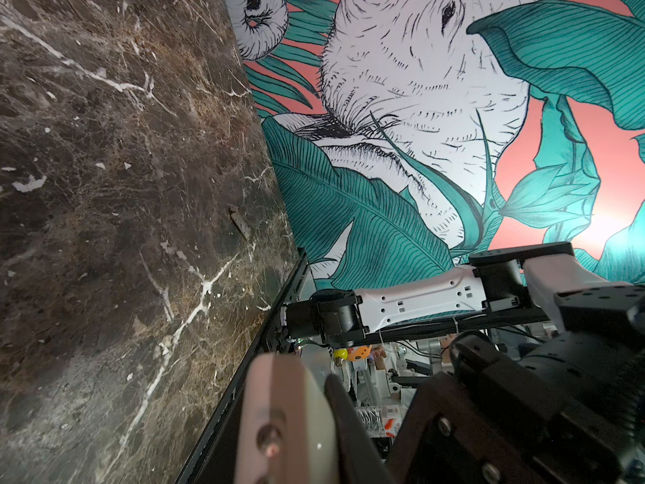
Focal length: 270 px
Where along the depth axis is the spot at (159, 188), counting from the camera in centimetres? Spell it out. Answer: Twenty-seven centimetres.
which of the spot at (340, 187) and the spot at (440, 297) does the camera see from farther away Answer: The spot at (340, 187).
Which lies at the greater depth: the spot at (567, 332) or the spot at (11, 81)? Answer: The spot at (567, 332).
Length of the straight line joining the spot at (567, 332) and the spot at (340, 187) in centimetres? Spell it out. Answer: Fifty-eight centimetres.
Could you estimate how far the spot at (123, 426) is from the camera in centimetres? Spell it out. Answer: Nineteen centimetres.
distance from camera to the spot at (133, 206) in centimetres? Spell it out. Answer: Twenty-three centimetres.
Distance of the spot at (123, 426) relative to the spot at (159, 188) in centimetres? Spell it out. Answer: Twenty centimetres.
